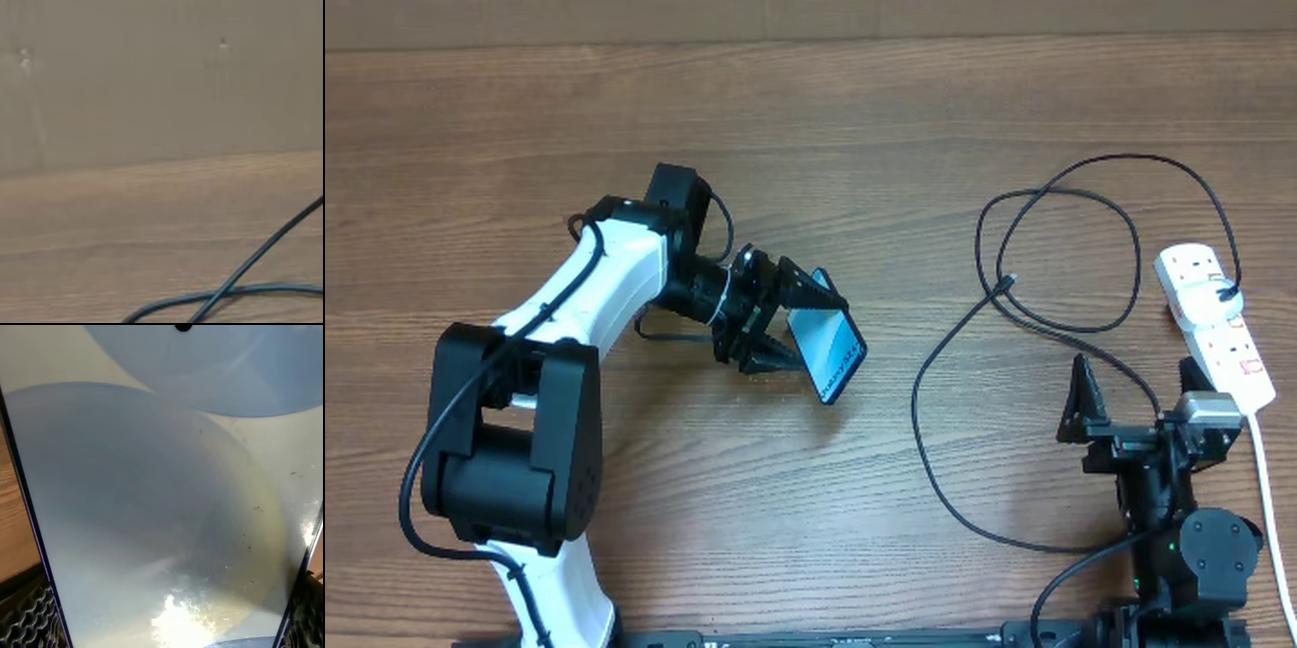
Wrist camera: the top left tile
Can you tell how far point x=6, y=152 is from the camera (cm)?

65.8

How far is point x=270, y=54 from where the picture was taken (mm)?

594

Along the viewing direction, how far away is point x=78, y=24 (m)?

0.600

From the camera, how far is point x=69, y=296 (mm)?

445

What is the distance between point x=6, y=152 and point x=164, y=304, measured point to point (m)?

0.305

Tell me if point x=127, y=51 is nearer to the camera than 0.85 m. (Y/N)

Y

